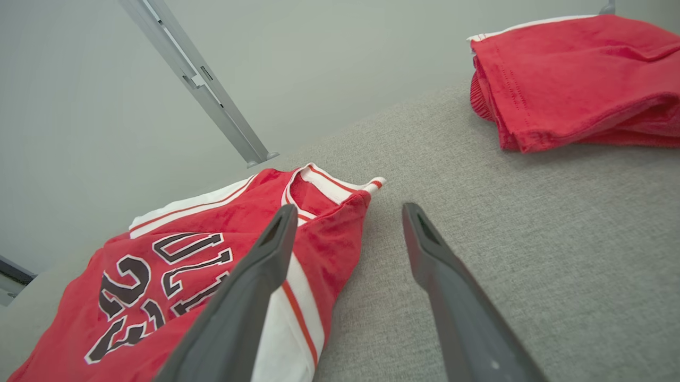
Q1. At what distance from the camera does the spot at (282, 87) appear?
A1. 653 millimetres.

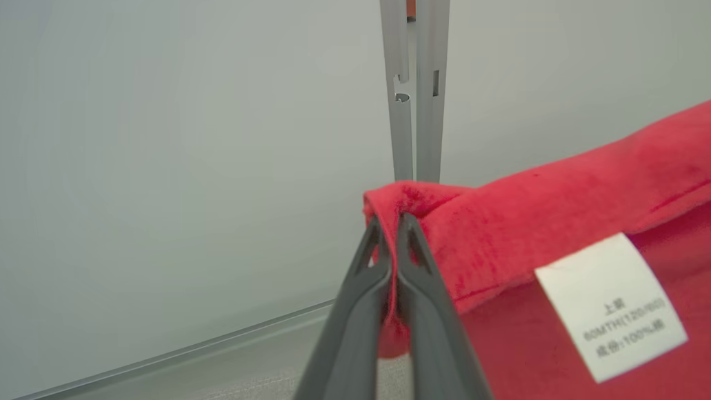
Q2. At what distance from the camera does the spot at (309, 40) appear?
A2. 376 millimetres.

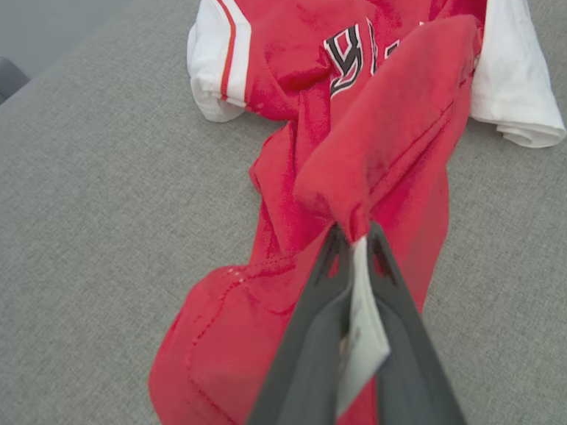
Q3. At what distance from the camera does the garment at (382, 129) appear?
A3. 138 millimetres.

